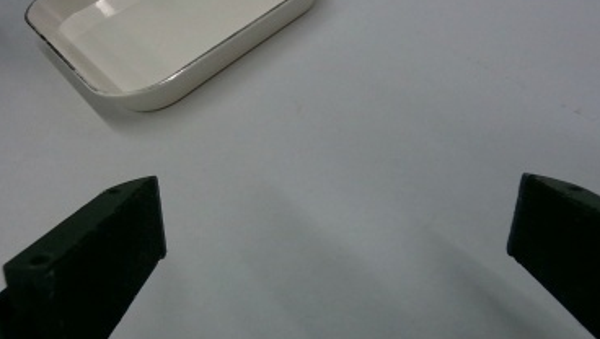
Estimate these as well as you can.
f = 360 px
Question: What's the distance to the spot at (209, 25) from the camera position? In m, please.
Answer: 0.211m.

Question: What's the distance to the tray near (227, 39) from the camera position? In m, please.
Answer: 0.172m.

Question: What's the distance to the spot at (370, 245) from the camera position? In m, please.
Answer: 0.123m.

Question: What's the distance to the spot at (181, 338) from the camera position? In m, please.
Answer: 0.114m.

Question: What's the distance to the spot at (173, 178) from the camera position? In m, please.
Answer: 0.152m.

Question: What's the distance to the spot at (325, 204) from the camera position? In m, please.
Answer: 0.135m.

